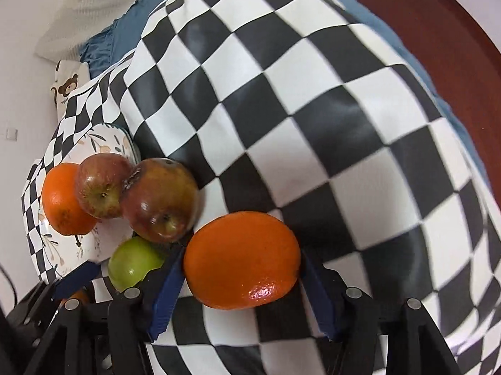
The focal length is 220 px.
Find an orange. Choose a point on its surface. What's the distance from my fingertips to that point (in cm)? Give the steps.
Where the fingertips would meet: pixel (244, 253), depth ≈ 12.9 cm
Orange: pixel (242, 260), depth ≈ 9.4 cm
Forward = object depth - fingertip depth = 9.4 - 12.9 = -3.5 cm
Right of the fingertips ≈ -0.1 cm
Down from the fingertips ≈ -0.7 cm
Distance = √(forward² + right² + down²) = √((-3.5)² + (-0.1)² + (-0.7)²) = 3.6 cm
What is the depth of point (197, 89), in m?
0.16
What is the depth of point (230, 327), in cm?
12.8
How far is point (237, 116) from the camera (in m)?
0.14
